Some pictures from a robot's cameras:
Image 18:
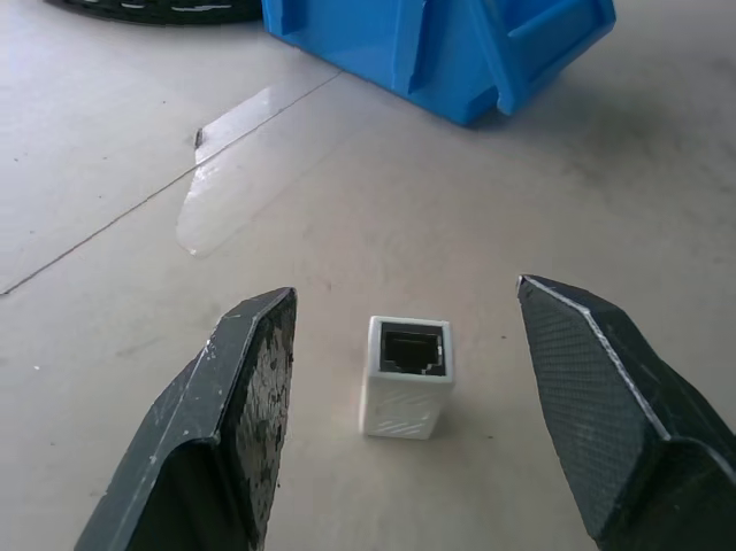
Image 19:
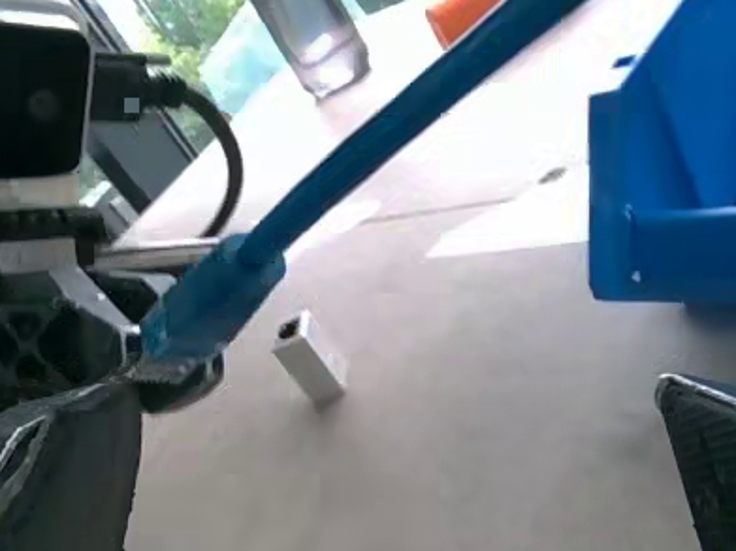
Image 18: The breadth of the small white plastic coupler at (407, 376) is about 0.8 inches.
